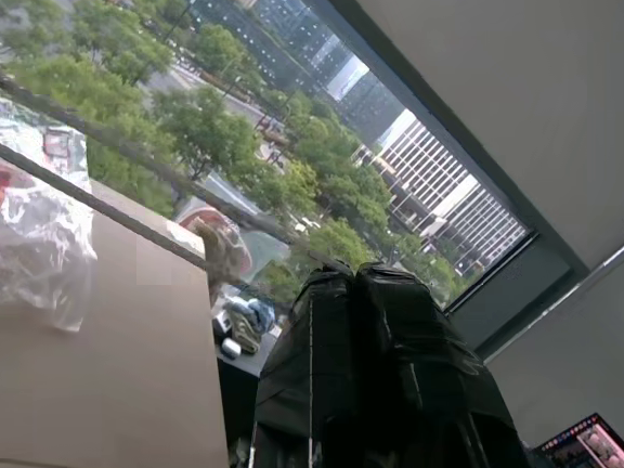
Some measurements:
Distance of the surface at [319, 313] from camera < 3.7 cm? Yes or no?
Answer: No
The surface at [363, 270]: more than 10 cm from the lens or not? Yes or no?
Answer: No
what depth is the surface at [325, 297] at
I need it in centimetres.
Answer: 7.7 cm
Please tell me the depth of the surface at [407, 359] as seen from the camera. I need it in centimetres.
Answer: 6.1 cm
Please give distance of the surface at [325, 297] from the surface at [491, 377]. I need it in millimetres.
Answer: 29 mm
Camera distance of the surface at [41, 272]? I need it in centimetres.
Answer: 35.7 cm
